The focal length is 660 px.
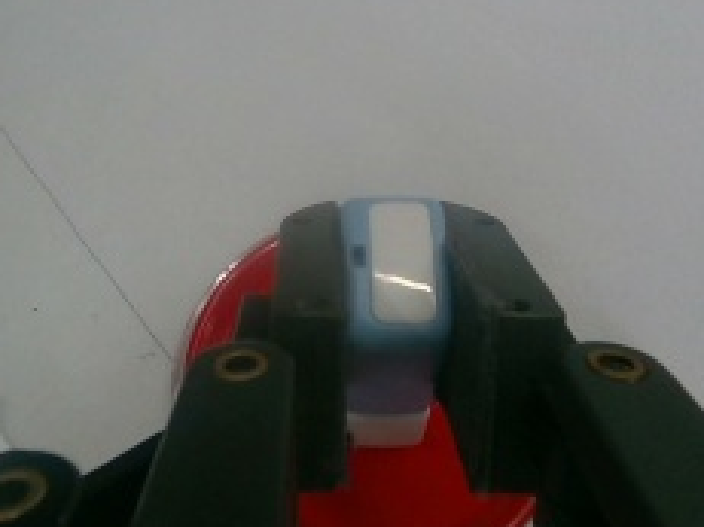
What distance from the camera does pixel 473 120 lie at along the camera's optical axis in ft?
0.608

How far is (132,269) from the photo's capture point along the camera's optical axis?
160mm

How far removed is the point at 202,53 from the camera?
0.199 meters

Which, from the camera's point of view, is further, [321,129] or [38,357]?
[321,129]

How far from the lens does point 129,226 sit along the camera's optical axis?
0.545 feet

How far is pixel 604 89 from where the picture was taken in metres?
0.192

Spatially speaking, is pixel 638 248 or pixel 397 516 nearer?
pixel 397 516

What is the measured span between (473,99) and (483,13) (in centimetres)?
3.9

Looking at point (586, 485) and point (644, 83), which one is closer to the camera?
point (586, 485)

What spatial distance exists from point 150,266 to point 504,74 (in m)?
0.115

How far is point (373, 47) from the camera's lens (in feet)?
0.660

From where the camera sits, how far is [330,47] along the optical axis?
20.1 cm

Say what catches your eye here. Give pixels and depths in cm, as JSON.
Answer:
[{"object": "red dish", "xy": [416, 513], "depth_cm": 12.0}, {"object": "light blue casing", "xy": [394, 275], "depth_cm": 8.9}]

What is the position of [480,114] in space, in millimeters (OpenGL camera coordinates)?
(36, 42, -187)

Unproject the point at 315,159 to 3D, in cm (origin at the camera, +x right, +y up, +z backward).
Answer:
(-1.0, 2.8, -17.8)

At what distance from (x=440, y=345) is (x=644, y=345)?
0.272ft

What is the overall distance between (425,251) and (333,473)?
0.103ft

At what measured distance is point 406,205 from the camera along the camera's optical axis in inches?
3.75
